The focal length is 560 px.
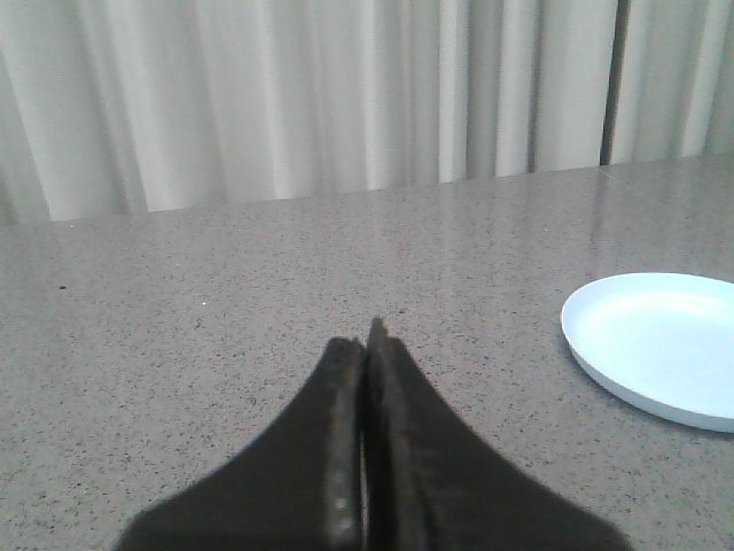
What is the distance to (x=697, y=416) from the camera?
34.4cm

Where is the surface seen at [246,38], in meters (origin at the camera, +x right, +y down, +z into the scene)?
(-0.154, -0.268, 0.716)

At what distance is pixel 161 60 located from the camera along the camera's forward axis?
70.5 cm

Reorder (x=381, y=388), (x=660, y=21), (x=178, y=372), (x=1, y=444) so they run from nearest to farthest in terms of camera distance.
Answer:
1. (x=381, y=388)
2. (x=1, y=444)
3. (x=178, y=372)
4. (x=660, y=21)

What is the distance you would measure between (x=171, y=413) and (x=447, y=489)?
0.376 metres

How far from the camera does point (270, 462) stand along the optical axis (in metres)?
0.072

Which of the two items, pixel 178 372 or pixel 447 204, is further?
pixel 447 204

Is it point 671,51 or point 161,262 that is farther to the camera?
point 671,51

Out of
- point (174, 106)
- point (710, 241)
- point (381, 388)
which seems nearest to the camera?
point (381, 388)

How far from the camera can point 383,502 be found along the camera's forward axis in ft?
0.279

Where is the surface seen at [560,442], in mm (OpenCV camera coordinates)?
(120, 120, 353)

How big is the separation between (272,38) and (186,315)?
378mm

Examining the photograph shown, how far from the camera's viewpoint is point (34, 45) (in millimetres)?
680

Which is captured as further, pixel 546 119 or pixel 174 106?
pixel 546 119

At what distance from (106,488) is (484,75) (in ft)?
2.194

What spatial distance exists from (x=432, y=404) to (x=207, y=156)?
2.437ft

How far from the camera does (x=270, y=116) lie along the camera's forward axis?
754mm

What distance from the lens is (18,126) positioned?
28.46 inches

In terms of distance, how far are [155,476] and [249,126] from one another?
52.0 cm

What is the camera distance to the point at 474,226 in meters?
0.668

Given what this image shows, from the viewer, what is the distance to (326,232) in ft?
2.238

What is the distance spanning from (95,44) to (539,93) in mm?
600

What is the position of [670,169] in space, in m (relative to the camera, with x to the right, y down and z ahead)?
(0.433, -0.115, 0.812)
